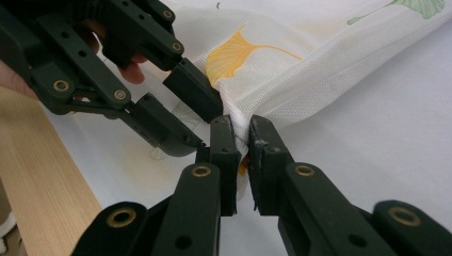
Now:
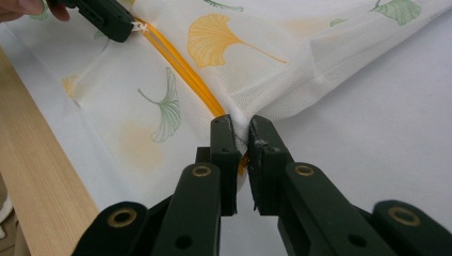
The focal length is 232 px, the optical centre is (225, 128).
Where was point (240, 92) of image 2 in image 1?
[259, 92]
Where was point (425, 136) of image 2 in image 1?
[447, 137]
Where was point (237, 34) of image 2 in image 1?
[250, 37]
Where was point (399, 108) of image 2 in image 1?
[417, 109]
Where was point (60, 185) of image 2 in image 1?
[64, 190]
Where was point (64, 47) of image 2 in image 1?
hidden
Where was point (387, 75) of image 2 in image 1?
[403, 77]
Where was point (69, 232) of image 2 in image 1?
[73, 240]
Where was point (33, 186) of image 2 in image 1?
[35, 192]
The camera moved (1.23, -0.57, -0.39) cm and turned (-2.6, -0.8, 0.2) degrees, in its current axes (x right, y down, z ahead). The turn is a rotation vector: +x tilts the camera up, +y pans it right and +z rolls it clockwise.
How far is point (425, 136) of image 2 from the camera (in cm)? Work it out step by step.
Match in image 1: (447, 137)
Lens distortion: small
Corrected for the turn = (447, 137) rotated by (2.6, 0.8, -0.2) degrees = (453, 126)
Shift in x = 453 - 425 = 28 px
Pixels from centre = 453 - 225 = 228 px
Depth = (focal length * move right - pixels from centre * move ahead) / shift = (232 * 1.23 - 228 * (-0.39)) / 28 = (285.36 - (-88.92)) / 28 = 374.28 / 28 = 13.4 cm
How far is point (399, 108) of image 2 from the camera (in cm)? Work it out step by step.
Match in image 1: (417, 109)
Lens distortion: small
Corrected for the turn = (417, 109) rotated by (2.6, 0.8, -0.2) degrees = (423, 97)
Shift in x = 423 - 399 = 24 px
Pixels from centre = 423 - 225 = 198 px
Depth = (focal length * move right - pixels from centre * move ahead) / shift = (232 * 1.23 - 198 * (-0.39)) / 24 = (285.36 - (-77.22)) / 24 = 362.58 / 24 = 15.1 cm
